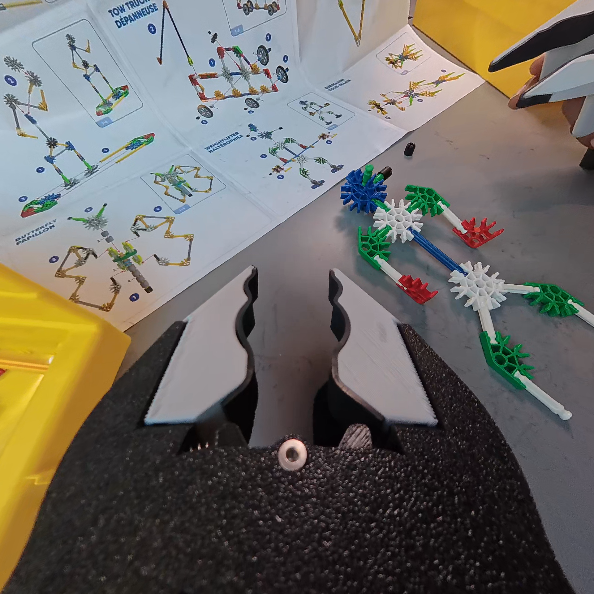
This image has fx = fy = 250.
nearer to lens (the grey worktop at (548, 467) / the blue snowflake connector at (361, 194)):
The grey worktop
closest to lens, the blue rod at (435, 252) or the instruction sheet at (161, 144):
The blue rod
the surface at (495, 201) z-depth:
230 mm
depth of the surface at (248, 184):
242 mm
